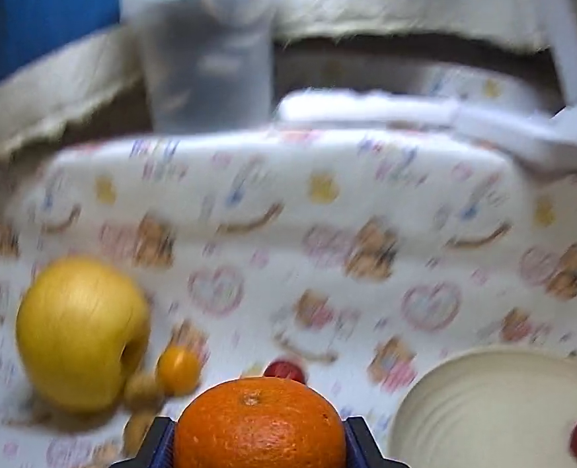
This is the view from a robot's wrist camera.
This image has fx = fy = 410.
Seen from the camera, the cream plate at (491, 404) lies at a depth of 20.6 cm.
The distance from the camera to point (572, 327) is 22.0 cm.
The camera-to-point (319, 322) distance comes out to 24.2 cm.
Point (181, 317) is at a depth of 25.4 cm.
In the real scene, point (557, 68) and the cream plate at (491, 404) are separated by 24.1 cm, point to point.
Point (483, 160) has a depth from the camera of 20.8 cm.
